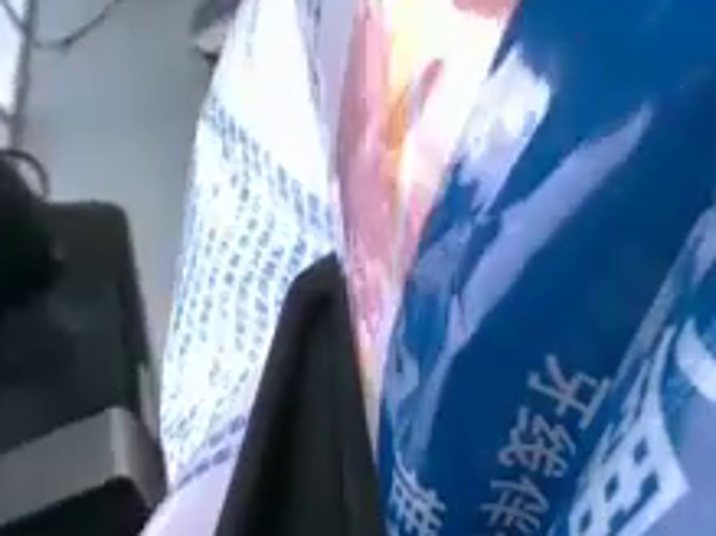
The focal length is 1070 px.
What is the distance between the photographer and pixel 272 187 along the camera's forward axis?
0.383 ft

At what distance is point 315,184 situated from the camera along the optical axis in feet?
0.356

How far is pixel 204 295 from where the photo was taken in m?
0.130

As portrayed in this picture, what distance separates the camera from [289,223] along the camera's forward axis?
4.44 inches

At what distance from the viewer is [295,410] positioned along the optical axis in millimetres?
87
